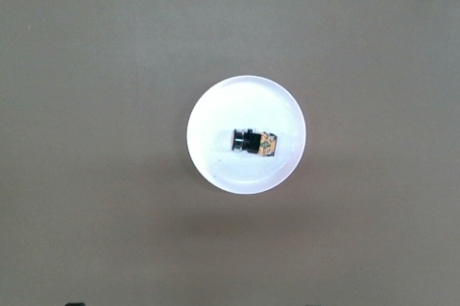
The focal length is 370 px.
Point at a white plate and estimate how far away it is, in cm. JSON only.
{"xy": [243, 102], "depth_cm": 58.0}
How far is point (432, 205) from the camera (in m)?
0.627
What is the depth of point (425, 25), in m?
0.558
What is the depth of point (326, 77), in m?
0.576
